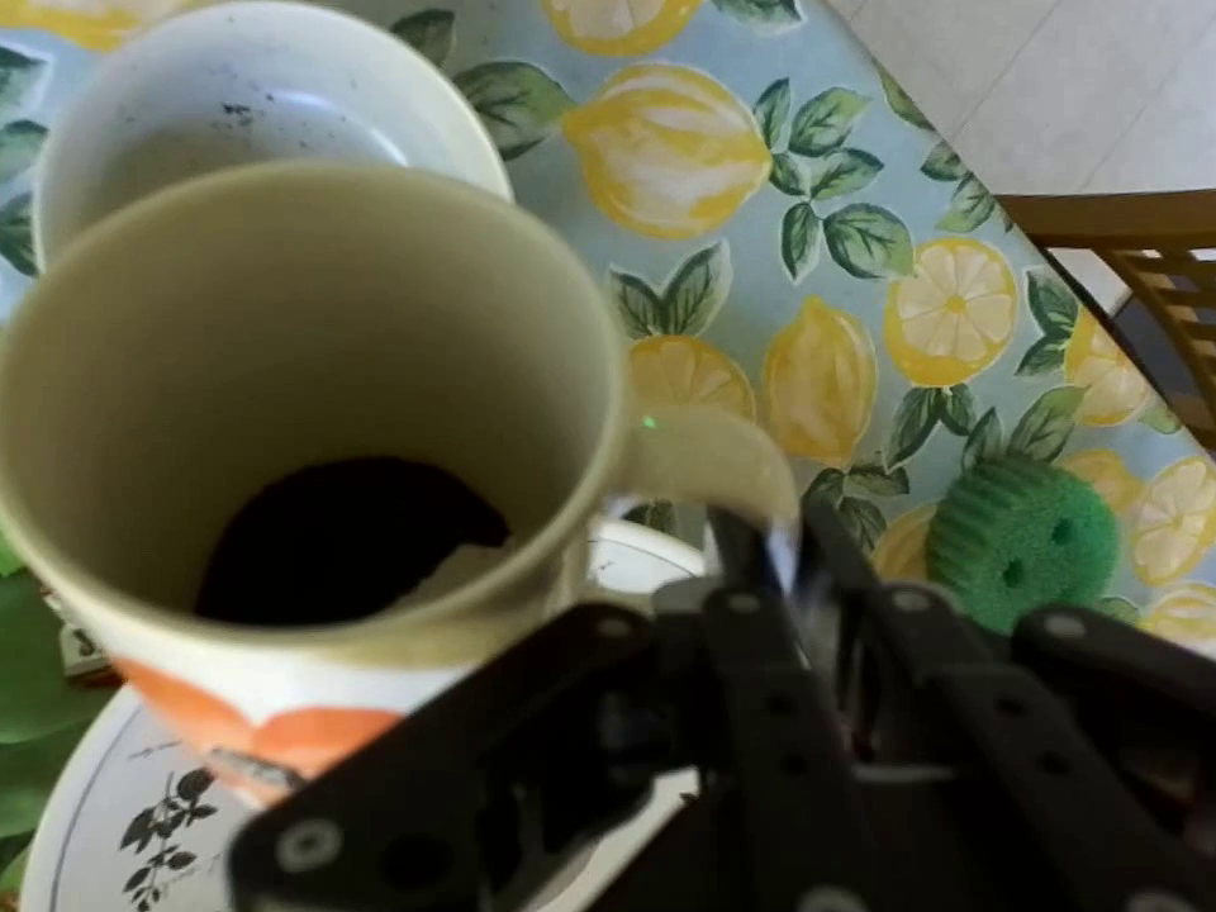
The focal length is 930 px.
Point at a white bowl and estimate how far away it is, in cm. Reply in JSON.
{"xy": [152, 100], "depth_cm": 27.6}
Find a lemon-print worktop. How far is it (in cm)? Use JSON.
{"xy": [670, 152], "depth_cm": 39.0}
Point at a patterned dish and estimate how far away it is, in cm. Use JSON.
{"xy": [100, 811], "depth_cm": 32.7}
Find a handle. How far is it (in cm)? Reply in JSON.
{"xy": [703, 456], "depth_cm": 16.4}
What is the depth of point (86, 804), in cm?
31.9
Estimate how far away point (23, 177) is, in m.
0.319
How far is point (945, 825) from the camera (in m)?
0.089
